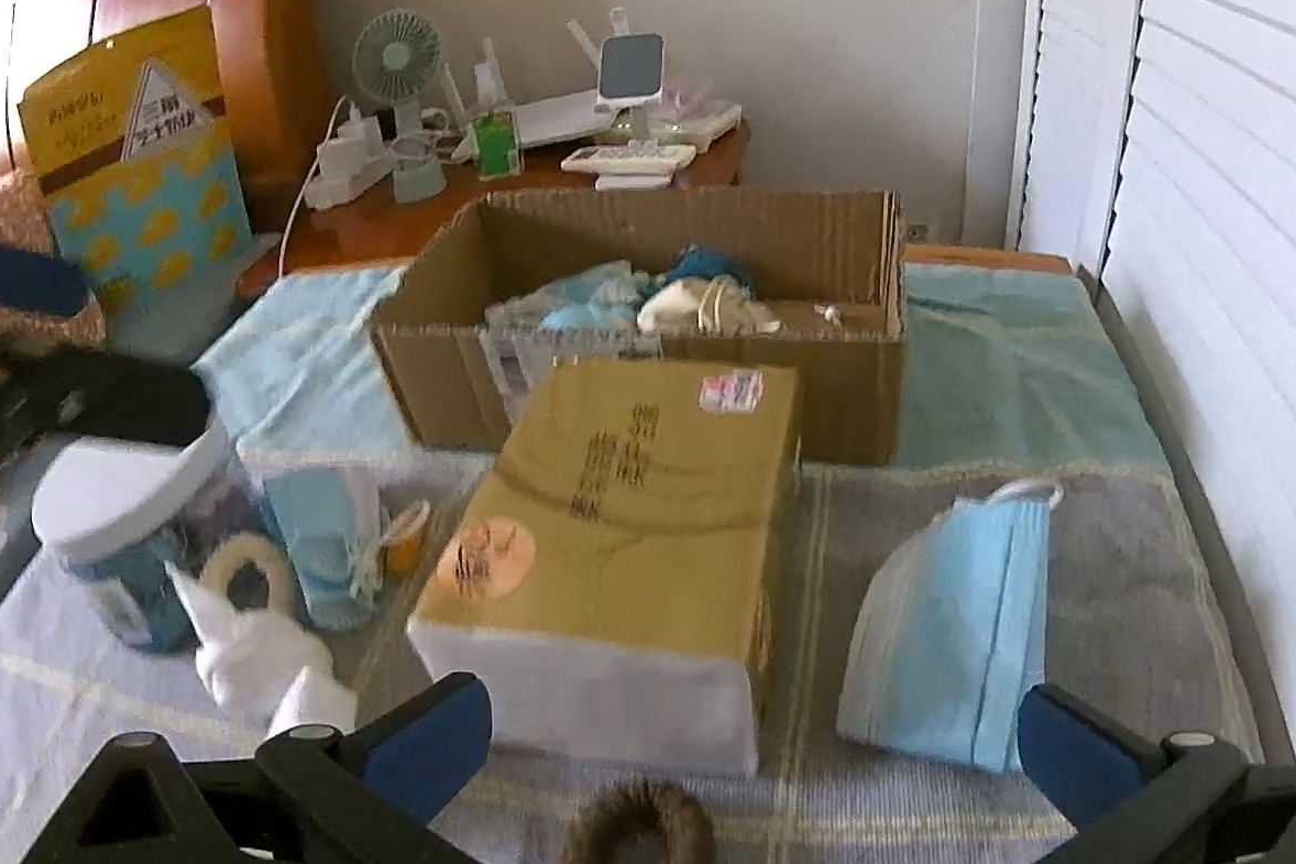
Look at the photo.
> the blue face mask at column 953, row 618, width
53 mm.
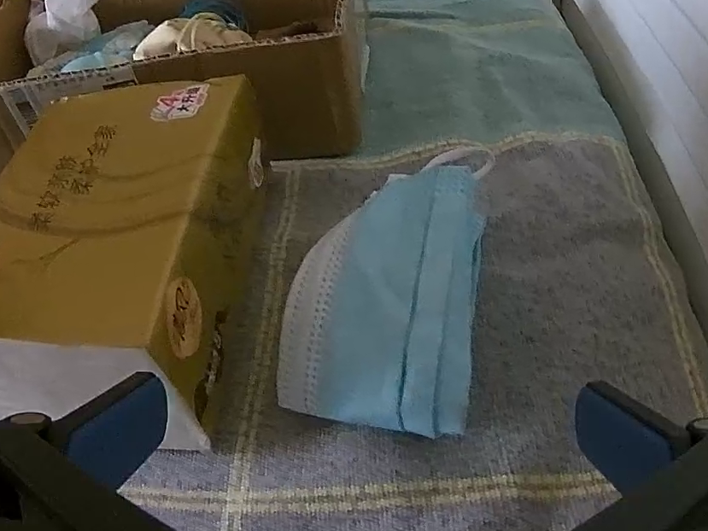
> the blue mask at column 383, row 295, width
55 mm.
